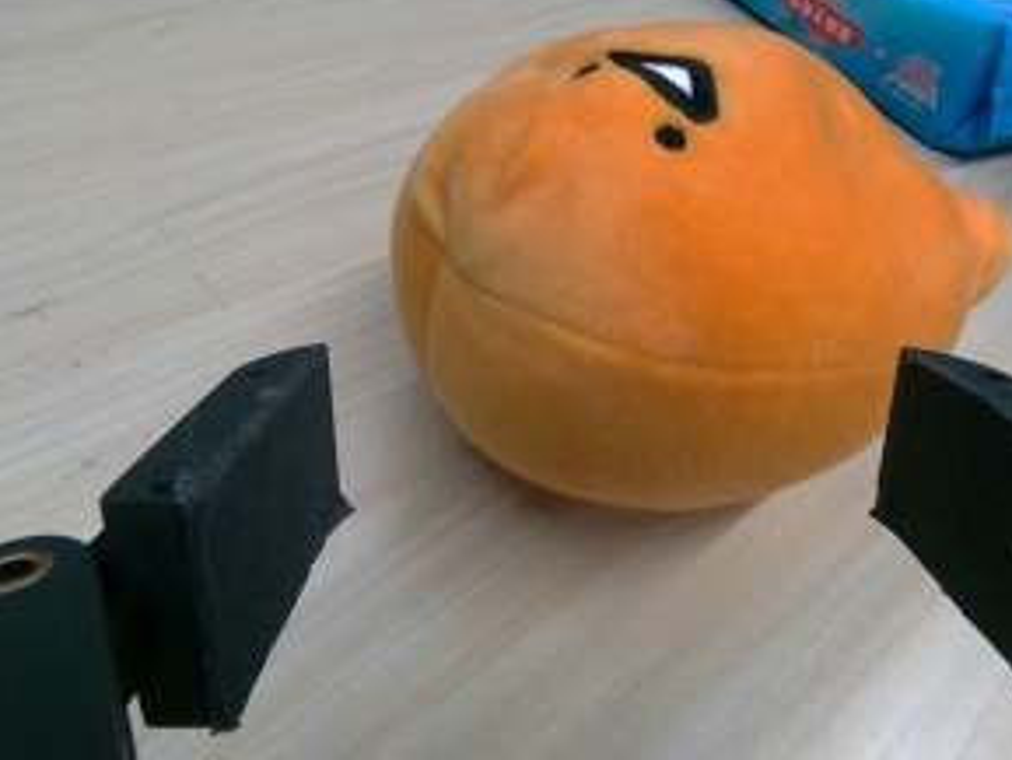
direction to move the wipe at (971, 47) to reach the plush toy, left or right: left
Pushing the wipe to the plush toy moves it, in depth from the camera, closer
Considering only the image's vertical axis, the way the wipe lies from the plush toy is up.
